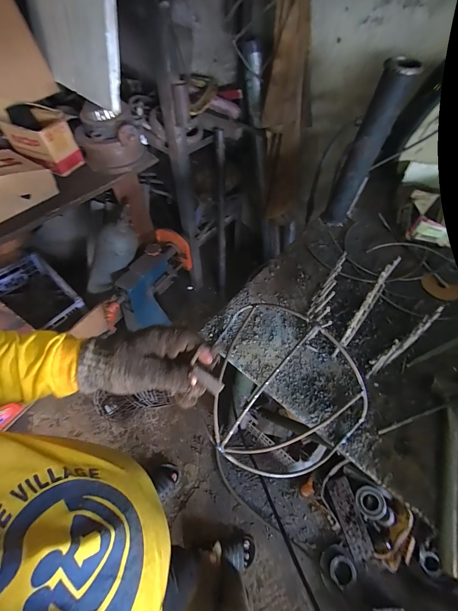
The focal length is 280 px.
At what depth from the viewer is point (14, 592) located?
0.18 meters

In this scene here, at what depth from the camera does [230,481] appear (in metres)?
1.11

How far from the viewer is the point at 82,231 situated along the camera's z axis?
5.089 ft

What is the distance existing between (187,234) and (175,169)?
28.6 cm

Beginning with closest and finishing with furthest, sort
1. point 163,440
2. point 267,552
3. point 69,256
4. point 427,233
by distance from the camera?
point 427,233, point 267,552, point 163,440, point 69,256

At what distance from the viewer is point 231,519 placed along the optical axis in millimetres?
1047

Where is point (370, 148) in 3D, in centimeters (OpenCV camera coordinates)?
(25.3, -28.0, 50.3)

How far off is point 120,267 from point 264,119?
0.78m

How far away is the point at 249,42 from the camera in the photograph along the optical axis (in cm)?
90.3

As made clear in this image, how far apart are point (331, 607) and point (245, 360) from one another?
1.12 meters

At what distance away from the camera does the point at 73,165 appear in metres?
1.02

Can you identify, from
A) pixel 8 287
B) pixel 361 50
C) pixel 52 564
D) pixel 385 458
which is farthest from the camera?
pixel 8 287

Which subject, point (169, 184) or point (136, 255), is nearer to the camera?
point (136, 255)

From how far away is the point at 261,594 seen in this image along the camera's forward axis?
36.98 inches

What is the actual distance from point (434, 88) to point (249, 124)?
0.60 m

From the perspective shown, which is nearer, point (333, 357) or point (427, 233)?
point (333, 357)

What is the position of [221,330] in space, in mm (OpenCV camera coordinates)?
(-14, 43, 479)

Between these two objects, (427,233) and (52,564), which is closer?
(52,564)

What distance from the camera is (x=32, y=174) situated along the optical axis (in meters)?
0.83

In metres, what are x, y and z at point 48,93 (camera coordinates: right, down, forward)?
(-0.685, -0.804, 1.063)

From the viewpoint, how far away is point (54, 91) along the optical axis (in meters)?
1.05

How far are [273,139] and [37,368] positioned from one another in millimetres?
1001

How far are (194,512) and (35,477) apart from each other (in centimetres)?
104.2
